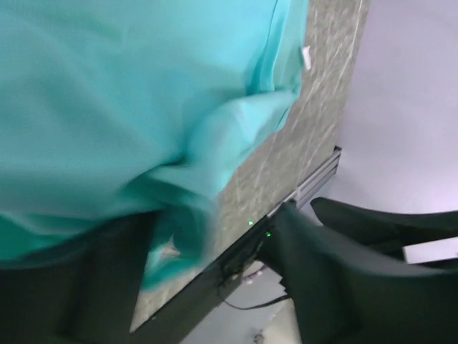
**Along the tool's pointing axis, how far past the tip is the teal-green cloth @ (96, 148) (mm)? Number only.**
14

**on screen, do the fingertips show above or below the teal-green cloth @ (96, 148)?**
below

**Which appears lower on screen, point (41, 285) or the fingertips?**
point (41, 285)

